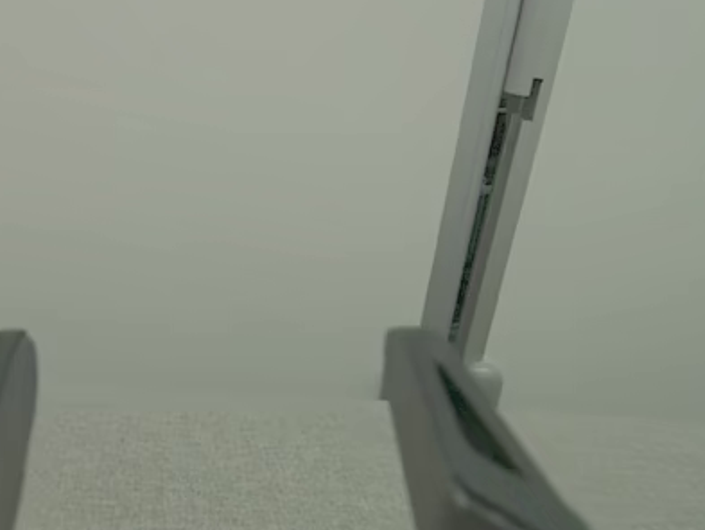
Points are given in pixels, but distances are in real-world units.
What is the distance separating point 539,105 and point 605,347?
24.0cm

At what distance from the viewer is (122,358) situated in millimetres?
766

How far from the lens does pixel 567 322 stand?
827 mm

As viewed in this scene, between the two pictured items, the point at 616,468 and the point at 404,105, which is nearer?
the point at 616,468

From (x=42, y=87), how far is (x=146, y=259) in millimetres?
165

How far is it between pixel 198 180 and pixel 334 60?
14.6cm

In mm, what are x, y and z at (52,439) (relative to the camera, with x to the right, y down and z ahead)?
(-135, 79, 382)

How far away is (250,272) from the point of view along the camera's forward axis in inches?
29.89

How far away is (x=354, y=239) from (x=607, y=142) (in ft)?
0.734

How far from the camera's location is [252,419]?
0.431 meters

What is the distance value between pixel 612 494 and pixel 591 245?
0.423 m

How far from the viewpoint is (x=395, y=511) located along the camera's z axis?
365 mm

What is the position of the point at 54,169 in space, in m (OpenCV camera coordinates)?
(-0.242, -0.078, 0.695)

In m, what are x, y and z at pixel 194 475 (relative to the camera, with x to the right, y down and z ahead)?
(-0.067, 0.090, 0.369)

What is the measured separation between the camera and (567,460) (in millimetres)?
435

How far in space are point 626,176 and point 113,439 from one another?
1.778ft

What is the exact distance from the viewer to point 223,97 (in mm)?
702

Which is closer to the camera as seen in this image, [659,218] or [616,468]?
[616,468]

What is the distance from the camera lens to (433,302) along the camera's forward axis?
80.0cm

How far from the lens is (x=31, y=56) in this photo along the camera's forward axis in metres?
0.662
